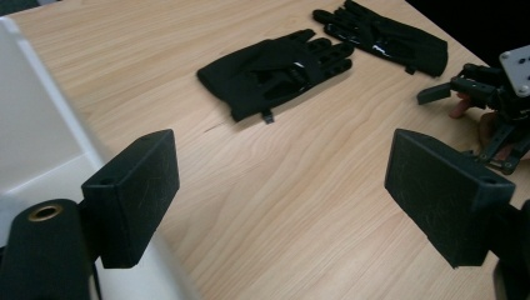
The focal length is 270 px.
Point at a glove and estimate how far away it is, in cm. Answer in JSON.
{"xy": [269, 71], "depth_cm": 34.8}
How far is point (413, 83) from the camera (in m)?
0.406
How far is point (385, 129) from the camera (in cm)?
35.4
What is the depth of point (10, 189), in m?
0.242
